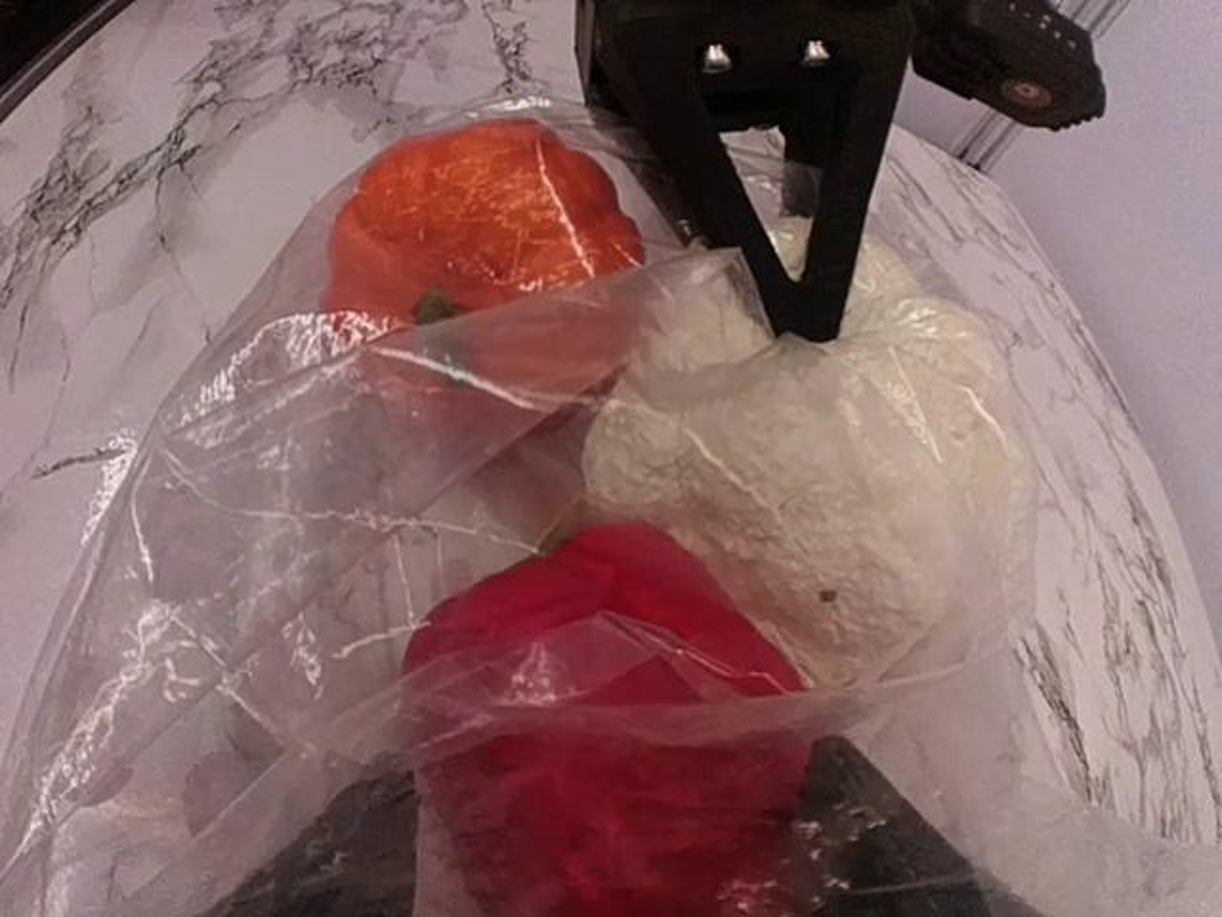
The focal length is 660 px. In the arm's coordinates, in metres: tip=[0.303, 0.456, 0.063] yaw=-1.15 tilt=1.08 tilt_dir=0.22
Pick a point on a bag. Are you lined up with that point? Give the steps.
Bag: at (340, 686)
Where the gripper would land if it went straight down: (519, 803)
Gap right in the image ≈ -0.043 m
Gap up in the image ≈ 0.022 m
Image right, in the arm's axes = (cos(yaw), sin(yaw)) = (cos(-1.15), sin(-1.15)) = (0.408, -0.913)
Image up, in the arm's axes = (-sin(yaw), cos(yaw)) = (0.913, 0.408)
Move = gap right * image right + gap up * image up = -0.043 * (0.408, -0.913) + 0.022 * (0.913, 0.408) = (0.003, 0.048) m
Goal = tip + move = (0.303, 0.456) + (0.003, 0.048) = (0.306, 0.504) m
Distance to move = sqrt(0.003^2 + 0.048^2) = 0.048 m
Lined up (within 0.02 m)? 0.048 >= 0.02, so no
